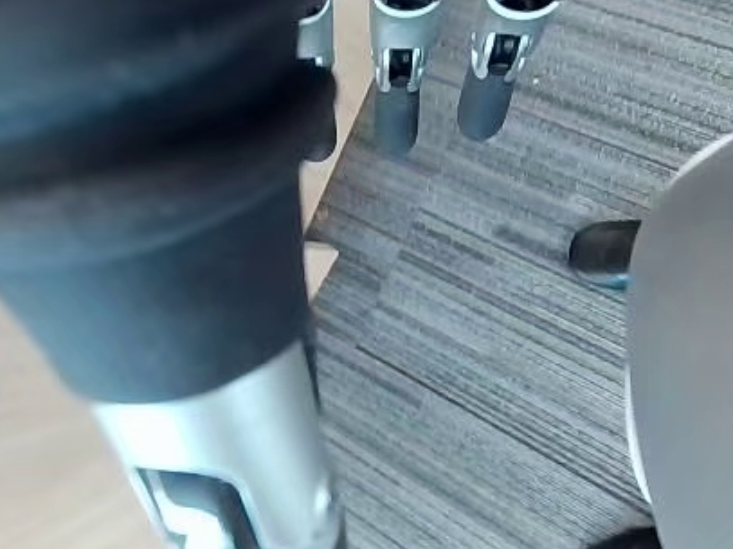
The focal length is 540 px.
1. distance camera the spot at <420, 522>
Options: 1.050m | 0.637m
0.637m
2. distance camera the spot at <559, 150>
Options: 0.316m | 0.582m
0.582m
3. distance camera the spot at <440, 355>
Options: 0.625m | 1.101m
0.625m
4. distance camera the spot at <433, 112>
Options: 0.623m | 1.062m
0.623m
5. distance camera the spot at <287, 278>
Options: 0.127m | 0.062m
0.062m
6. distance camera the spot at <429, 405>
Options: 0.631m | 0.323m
0.631m
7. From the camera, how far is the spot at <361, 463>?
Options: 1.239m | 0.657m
0.657m
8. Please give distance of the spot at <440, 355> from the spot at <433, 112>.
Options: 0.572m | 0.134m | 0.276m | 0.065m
0.276m
